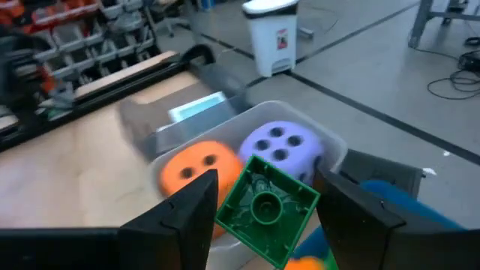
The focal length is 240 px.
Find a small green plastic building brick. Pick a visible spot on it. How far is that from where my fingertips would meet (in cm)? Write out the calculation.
Where the fingertips would meet: at (263, 178), depth ≈ 10.9 cm
Small green plastic building brick: at (267, 208), depth ≈ 10.2 cm
Forward = object depth - fingertip depth = 10.2 - 10.9 = -0.7 cm
Right of the fingertips ≈ 0.1 cm
Down from the fingertips ≈ 1.2 cm
Distance = √(forward² + right² + down²) = √((-0.7)² + 0.1² + 1.2²) = 1.4 cm
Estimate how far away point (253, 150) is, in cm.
27.1
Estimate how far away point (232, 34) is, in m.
3.144
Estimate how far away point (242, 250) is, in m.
0.234
